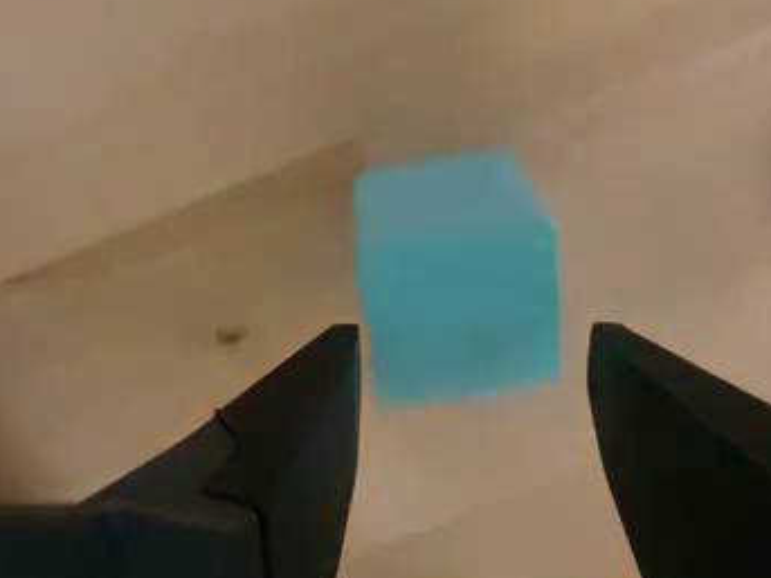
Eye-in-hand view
**Question:** How far back from the lens is the mint-green cube in centimetres?
**Answer:** 11.9

**Question:** Would the mint-green cube make it through a 1cm-wide passage? Reply YES or NO.
**Answer:** NO

